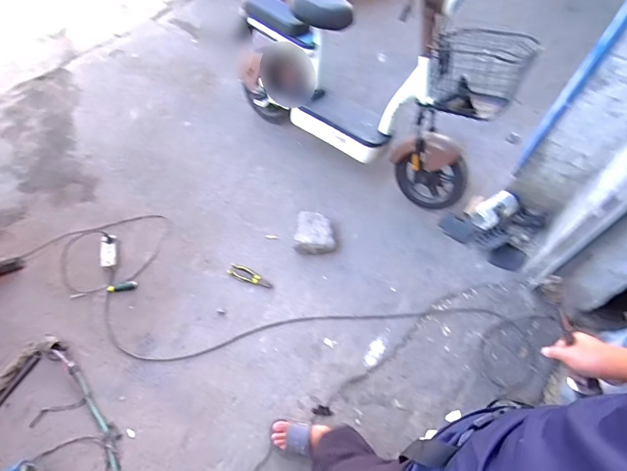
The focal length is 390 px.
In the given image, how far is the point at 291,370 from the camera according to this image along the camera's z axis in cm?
143.2

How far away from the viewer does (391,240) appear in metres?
1.77

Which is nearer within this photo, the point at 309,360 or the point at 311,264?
the point at 309,360

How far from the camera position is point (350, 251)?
1.71 m

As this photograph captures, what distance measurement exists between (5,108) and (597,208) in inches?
116.45

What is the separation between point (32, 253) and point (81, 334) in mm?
473

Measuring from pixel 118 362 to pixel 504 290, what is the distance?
5.072ft

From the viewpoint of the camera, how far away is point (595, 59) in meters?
1.33

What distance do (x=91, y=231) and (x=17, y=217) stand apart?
1.340 ft

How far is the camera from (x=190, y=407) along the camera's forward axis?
1340mm

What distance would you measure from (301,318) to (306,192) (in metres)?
0.67

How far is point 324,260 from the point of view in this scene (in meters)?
1.69

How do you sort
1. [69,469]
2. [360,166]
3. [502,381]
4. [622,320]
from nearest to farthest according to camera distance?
[69,469]
[502,381]
[622,320]
[360,166]

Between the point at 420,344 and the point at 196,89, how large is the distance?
192.8 centimetres

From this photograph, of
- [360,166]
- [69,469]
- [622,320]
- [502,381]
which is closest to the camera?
[69,469]

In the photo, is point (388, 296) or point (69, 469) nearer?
point (69, 469)

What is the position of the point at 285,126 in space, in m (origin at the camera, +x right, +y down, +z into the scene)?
(-0.158, -0.621, 2.204)

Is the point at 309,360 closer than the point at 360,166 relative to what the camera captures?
Yes

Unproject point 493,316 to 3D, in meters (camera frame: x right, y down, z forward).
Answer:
(0.728, 0.327, 1.571)

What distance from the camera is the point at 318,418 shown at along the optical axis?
4.384 feet

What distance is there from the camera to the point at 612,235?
4.203ft

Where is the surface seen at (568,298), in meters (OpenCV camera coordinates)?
(1.014, 0.249, 1.542)

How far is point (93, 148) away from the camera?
207.7 centimetres
